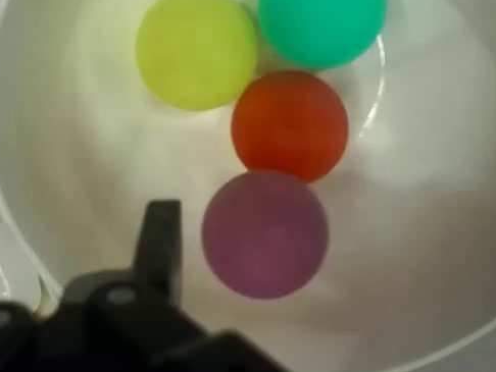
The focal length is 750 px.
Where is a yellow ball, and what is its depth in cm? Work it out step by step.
Position in the image: (198, 49)
Edges: (135, 49), (257, 49)
Size in pixels = 257 - 135 = 122 px
Actual size: about 4.0 cm
Distance = focal length * actual size / size in pixels = 750 * 4.0 / 122 = 24.6 cm
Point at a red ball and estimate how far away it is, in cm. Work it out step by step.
Position in the image: (290, 125)
Edges: (234, 111), (348, 136)
Size in pixels = sqrt((348 - 234)^2 + (136 - 111)^2) = 117 px
Actual size: about 3.9 cm
Distance = focal length * actual size / size in pixels = 750 * 3.9 / 117 = 25.0 cm
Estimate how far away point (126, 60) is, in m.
0.256
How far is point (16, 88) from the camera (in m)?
0.218
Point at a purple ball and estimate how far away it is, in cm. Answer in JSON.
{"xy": [264, 235], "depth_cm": 22.2}
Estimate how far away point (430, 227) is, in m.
0.258
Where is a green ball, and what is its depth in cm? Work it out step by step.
Position in the image: (321, 2)
Edges: (257, 4), (387, 4)
Size in pixels = 387 - 257 = 130 px
Actual size: about 4.0 cm
Distance = focal length * actual size / size in pixels = 750 * 4.0 / 130 = 23.1 cm
